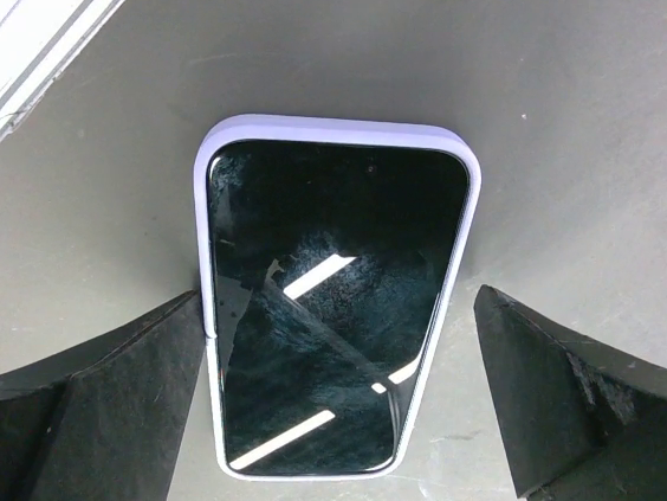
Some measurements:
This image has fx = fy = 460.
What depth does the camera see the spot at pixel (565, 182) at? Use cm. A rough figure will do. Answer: About 14 centimeters.
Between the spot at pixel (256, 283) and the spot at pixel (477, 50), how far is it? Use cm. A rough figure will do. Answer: About 9 centimeters.
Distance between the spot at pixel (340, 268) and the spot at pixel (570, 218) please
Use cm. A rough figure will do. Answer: About 8 centimeters.
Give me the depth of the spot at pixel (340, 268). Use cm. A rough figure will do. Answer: About 14 centimeters.
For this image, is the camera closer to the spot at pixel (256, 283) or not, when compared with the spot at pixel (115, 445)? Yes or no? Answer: No.
